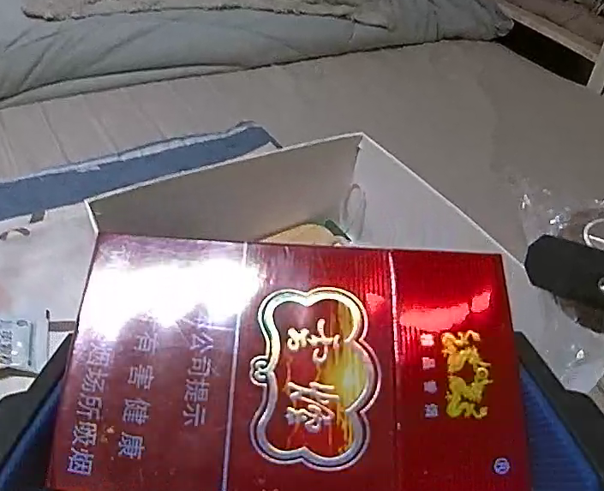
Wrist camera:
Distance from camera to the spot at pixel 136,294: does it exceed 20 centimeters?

nope

